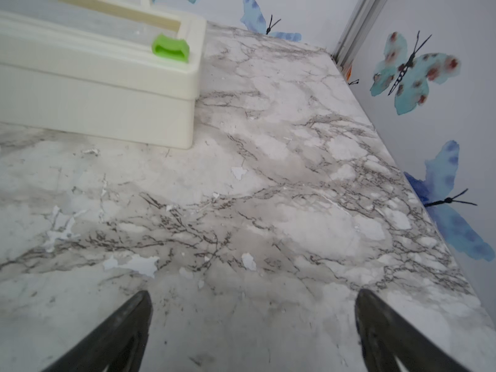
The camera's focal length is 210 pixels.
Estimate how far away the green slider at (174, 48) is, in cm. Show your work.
True span: about 2.3 cm
Edge pixels: (152, 43), (188, 52)
Span in the image = sqrt((188 - 152)^2 + (52 - 43)^2) = 37 px
Depth = focal length * true span / span in the image = 210 * 2.3 / 37 = 13.1 cm
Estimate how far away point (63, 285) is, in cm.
12.3
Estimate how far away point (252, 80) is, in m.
0.300
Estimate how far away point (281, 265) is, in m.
0.161
